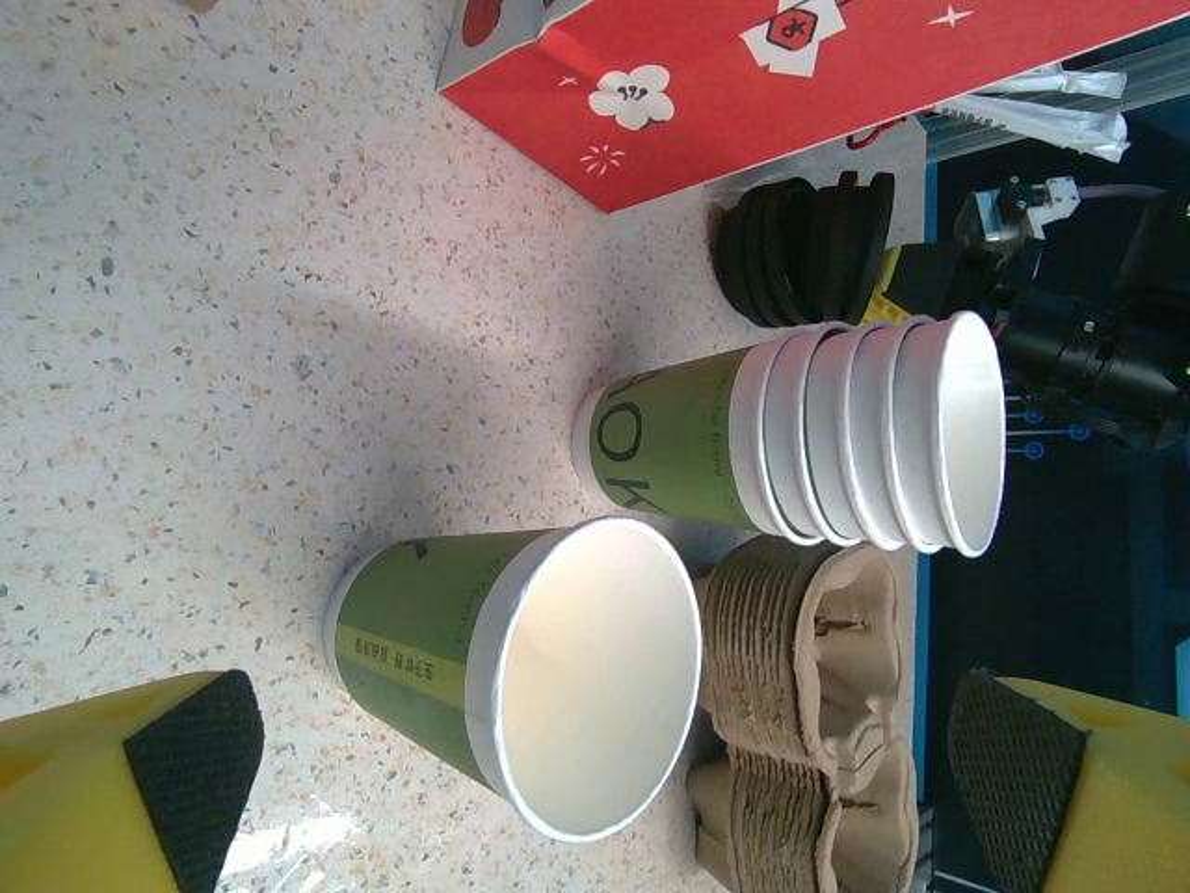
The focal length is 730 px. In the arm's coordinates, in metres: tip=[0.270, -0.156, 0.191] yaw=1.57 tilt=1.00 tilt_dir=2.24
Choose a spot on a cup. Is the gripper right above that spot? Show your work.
Cup: at (558, 691)
Going straight down, the gripper lands at: (131, 591)
Gap right in the picture ≈ 0.110 m
Gap up in the picture ≈ -0.037 m
Picture right, in the arm's axes = (cos(yaw), sin(yaw)) = (cos(1.57), sin(1.57)) = (0.001, 1.000)
Picture up, in the arm's axes = (-sin(yaw), cos(yaw)) = (-1.000, 0.001)
Move = gap right × picture right + gap up × picture up = 0.110 × (0.001, 1.000) + (-0.037) × (-1.000, 0.001) = (0.037, 0.110) m
Goal = tip + move = (0.270, -0.156) + (0.037, 0.110) = (0.307, -0.046) m
Distance to move = √(0.037² + 0.110²) = 0.116 m
Lined up (within 0.02 m)? 0.116 ≥ 0.02, so no
